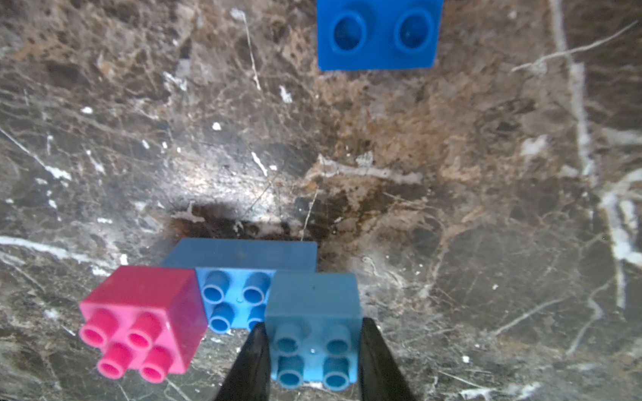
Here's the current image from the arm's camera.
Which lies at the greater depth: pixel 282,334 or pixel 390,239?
pixel 390,239
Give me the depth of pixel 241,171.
10.4cm
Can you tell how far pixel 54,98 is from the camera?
9.4cm
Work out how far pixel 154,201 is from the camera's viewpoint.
11.2cm
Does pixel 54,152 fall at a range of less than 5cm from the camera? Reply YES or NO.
NO
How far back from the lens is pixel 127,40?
8.5cm
